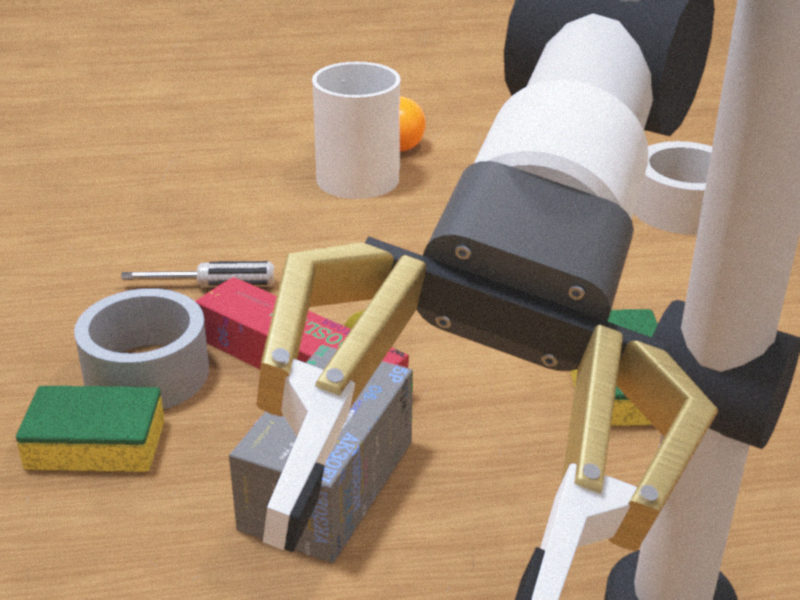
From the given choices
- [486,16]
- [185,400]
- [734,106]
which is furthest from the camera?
[486,16]

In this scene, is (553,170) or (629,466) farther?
(629,466)

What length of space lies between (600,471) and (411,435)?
53.1 centimetres

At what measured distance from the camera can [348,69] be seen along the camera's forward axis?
1119 millimetres

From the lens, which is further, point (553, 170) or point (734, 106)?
point (734, 106)

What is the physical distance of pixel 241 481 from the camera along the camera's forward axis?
0.707 meters

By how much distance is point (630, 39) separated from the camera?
40.1 centimetres

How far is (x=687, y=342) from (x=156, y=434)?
0.414m

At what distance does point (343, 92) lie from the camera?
113.1 cm

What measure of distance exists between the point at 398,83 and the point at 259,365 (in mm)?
345

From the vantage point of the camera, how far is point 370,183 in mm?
1103

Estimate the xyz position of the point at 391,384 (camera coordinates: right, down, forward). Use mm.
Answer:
(-6, 57, 758)

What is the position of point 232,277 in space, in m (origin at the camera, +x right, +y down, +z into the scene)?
(-0.138, -0.018, 0.918)

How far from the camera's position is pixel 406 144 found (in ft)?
3.849

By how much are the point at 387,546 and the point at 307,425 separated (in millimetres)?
467

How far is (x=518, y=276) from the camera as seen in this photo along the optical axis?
320 mm

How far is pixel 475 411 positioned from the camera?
839mm
